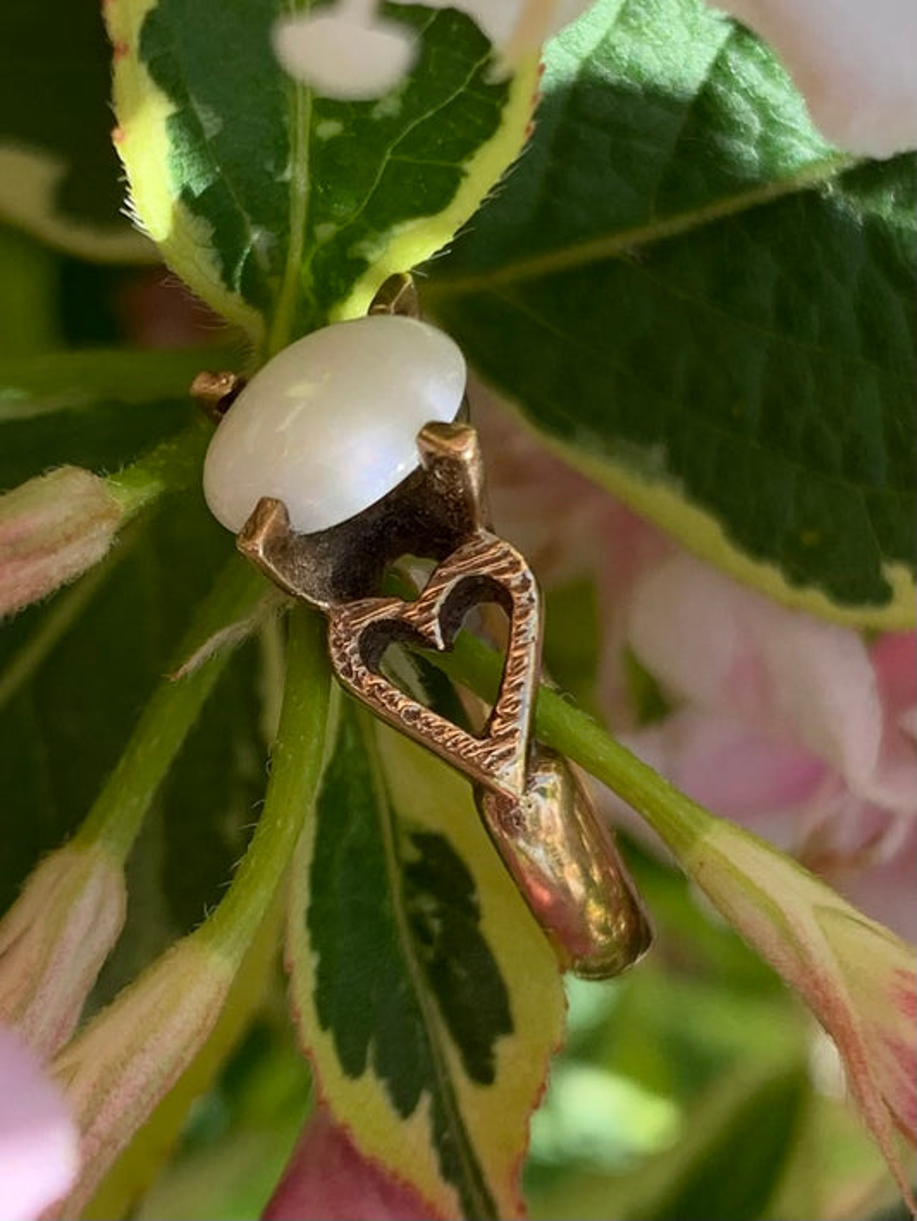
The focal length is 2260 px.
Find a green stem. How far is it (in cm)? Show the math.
Pixel: (281, 788)
Opposite edges: (236, 957), (322, 623)
Size in the image = sqrt((322 - 236)**2 + (957 - 623)**2) = 345 px
Physical size ~ 1.1 cm
Depth = focal length * physical size / size in the image = 2260 * 1.1 / 345 = 7.2 cm
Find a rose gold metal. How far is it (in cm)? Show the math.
Pixel: (434, 618)
Opposite edges: (212, 375), (615, 974)
Size in the image = sqrt((615 - 212)**2 + (974 - 375)**2) = 722 px
Physical size ~ 2.3 cm
Depth = focal length * physical size / size in the image = 2260 * 2.3 / 722 = 7.2 cm
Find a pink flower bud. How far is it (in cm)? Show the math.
Pixel: (824, 970)
Opposite edges: (711, 819), (910, 1201)
Size in the image = sqrt((910 - 711)**2 + (1201 - 819)**2) = 431 px
Physical size ~ 1.3 cm
Depth = focal length * physical size / size in the image = 2260 * 1.3 / 431 = 6.8 cm
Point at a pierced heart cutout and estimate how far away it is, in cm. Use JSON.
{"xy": [439, 631], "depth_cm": 7.0}
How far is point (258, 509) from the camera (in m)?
0.067
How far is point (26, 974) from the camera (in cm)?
6.9
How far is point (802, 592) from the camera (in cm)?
8.3
